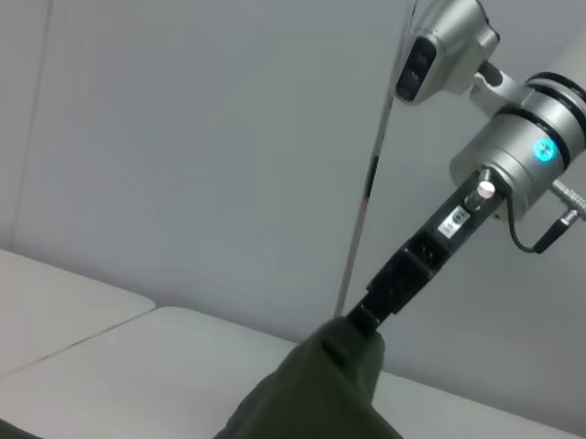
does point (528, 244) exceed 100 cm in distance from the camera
no
